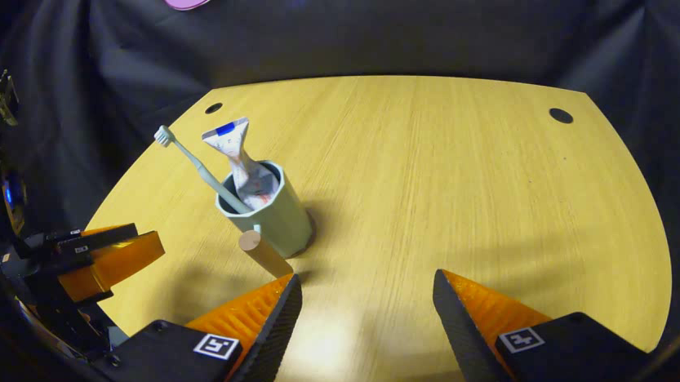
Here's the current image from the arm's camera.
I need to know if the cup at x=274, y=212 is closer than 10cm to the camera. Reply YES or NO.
NO.
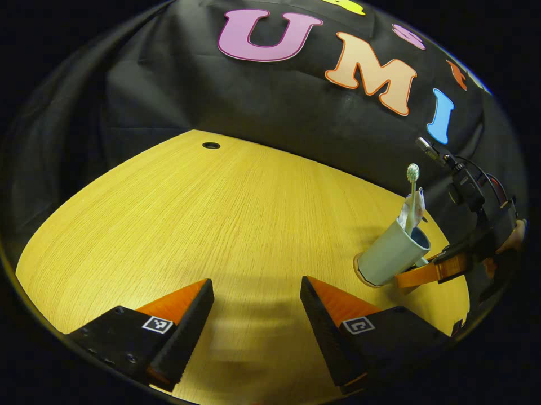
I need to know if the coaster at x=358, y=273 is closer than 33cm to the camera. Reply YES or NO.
YES.
